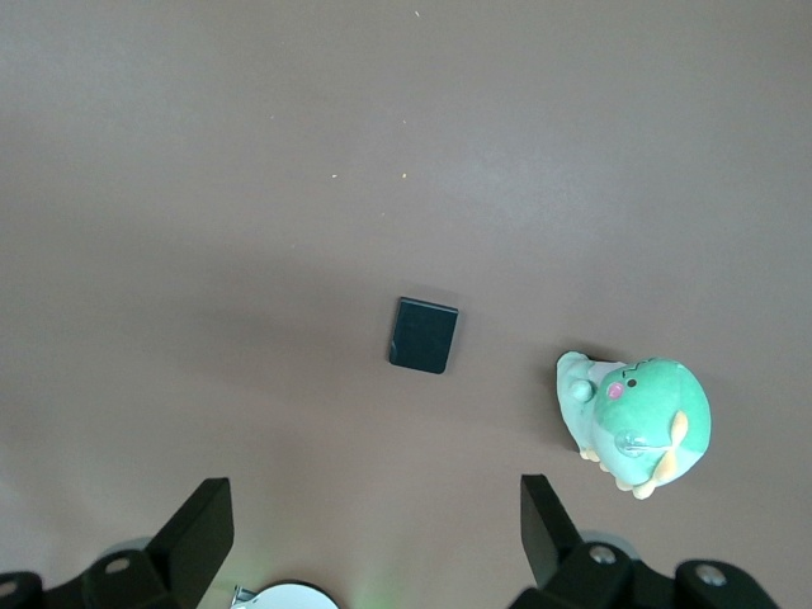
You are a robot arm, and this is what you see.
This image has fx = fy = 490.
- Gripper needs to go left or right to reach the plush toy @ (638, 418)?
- right
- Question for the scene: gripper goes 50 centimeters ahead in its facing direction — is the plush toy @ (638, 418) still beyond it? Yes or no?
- no
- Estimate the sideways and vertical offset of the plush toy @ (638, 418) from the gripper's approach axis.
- 22.0 centimeters right, 7.2 centimeters down
